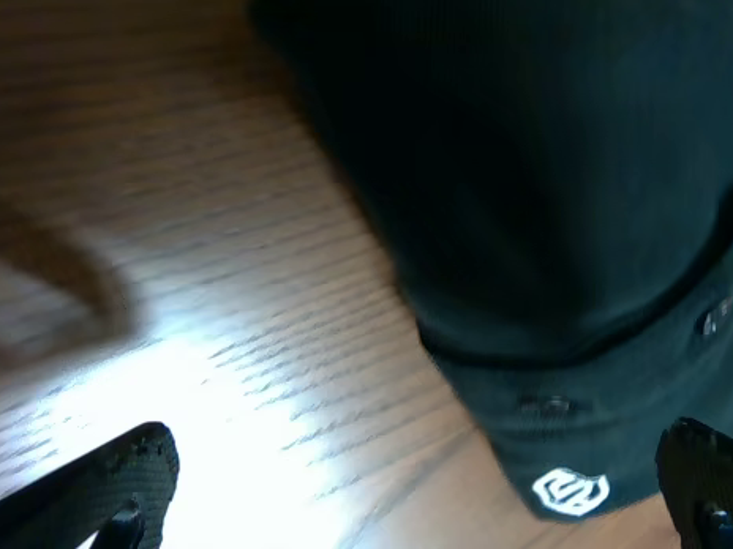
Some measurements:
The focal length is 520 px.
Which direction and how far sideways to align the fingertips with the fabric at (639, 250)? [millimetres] I'd say 50 mm right.
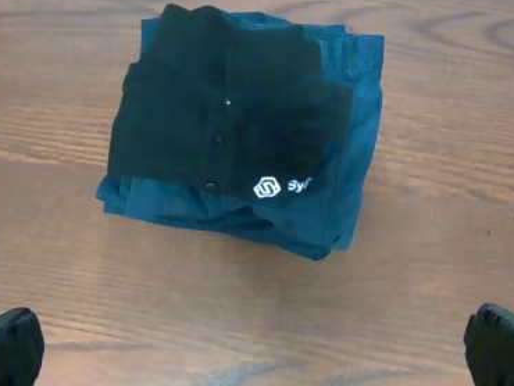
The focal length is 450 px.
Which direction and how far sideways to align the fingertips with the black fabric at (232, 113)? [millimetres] I'd say 22 mm left.
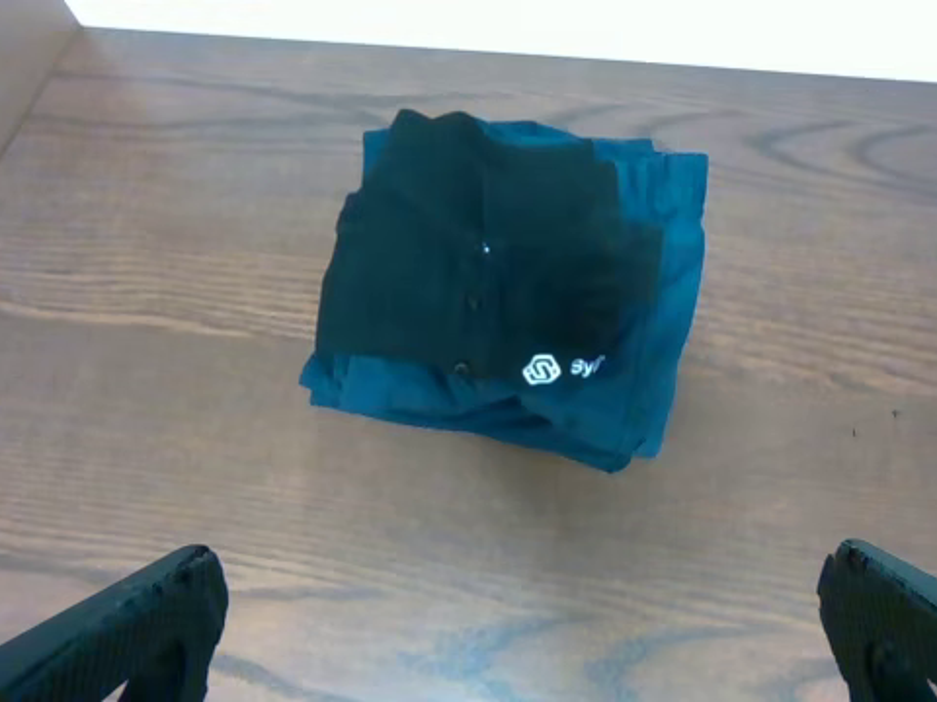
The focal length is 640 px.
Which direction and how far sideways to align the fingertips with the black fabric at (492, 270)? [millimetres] I'd say 22 mm left.
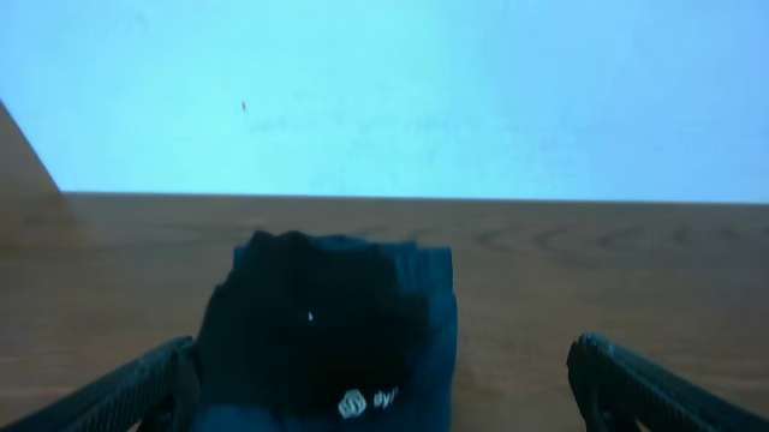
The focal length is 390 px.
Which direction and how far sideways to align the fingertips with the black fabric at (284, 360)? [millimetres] I'd say 92 mm left.
